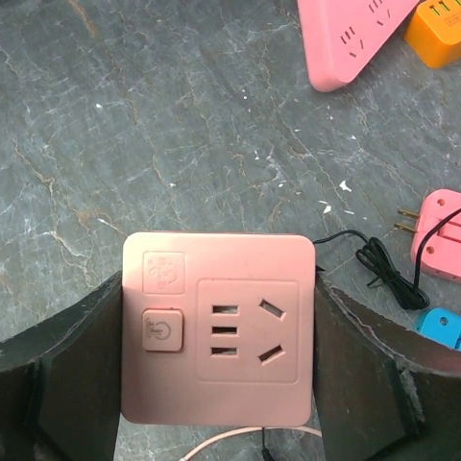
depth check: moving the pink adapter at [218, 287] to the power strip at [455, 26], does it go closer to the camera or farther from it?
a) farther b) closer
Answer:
a)
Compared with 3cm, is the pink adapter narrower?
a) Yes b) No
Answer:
b)
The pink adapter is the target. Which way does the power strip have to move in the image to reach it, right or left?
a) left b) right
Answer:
a)
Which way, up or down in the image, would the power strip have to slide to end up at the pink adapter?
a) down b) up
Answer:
a)
